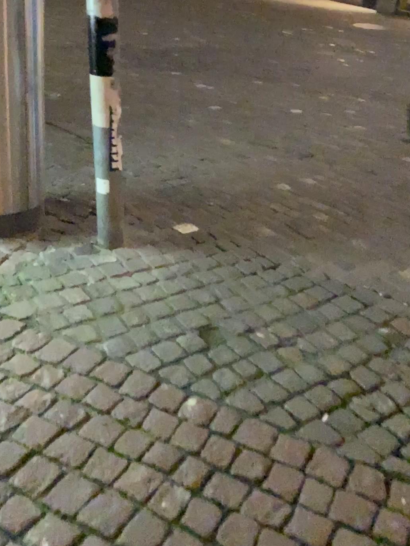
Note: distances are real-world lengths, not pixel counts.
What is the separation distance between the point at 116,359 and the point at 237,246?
1.03m

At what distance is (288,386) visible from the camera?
6.55ft

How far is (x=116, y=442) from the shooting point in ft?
5.63

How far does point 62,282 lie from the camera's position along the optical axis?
243 centimetres

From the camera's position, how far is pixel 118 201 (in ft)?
10.1

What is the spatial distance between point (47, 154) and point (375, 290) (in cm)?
219

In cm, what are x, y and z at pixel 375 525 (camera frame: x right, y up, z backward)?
(42, -63, -154)

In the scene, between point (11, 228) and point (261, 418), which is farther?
point (11, 228)

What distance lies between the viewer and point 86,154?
3884 mm

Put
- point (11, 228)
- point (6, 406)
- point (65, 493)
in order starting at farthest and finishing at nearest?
point (11, 228) > point (6, 406) > point (65, 493)

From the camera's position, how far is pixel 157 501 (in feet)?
5.09

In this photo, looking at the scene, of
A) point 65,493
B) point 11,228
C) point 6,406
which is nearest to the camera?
point 65,493

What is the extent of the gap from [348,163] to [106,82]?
215 cm

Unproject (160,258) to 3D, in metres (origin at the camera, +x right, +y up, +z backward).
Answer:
(-0.19, 0.06, -2.69)

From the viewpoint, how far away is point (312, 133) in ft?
15.2

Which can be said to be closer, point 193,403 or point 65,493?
point 65,493

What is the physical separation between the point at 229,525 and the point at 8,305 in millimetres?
1173

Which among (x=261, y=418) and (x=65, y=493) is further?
(x=261, y=418)

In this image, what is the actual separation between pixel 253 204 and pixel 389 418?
1.68m

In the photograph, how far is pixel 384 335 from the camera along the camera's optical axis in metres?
2.31

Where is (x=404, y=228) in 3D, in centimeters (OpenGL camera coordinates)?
(103, 23, -320)

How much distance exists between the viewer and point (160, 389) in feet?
6.33

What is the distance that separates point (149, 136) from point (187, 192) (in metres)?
1.05
